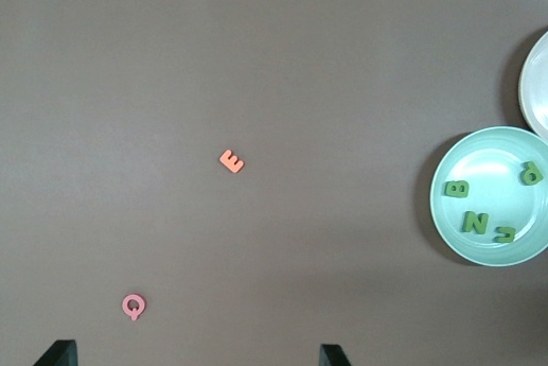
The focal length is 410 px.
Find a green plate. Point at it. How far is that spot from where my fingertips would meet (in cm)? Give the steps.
Where the fingertips would meet: pixel (199, 363), depth ≈ 16.4 cm
Green plate: pixel (495, 187), depth ≈ 59.7 cm
Ahead = object depth - fingertip depth = 59.7 - 16.4 = 43.3 cm
Right of the fingertips ≈ 40.7 cm
Down from the fingertips ≈ -9.3 cm
Distance = √(ahead² + right² + down²) = √(43.3² + 40.7² + (-9.3)²) = 60.1 cm
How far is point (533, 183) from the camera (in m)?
0.592
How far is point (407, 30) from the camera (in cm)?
59.3
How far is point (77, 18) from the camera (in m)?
0.596
